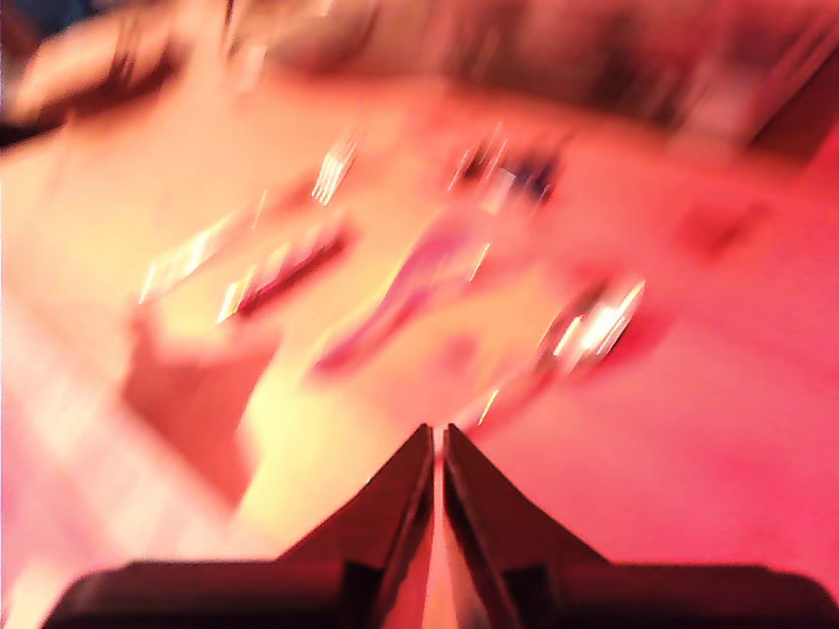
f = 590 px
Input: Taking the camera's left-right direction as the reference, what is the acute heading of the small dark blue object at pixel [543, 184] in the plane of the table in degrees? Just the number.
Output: 62
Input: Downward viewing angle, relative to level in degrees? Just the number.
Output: 47
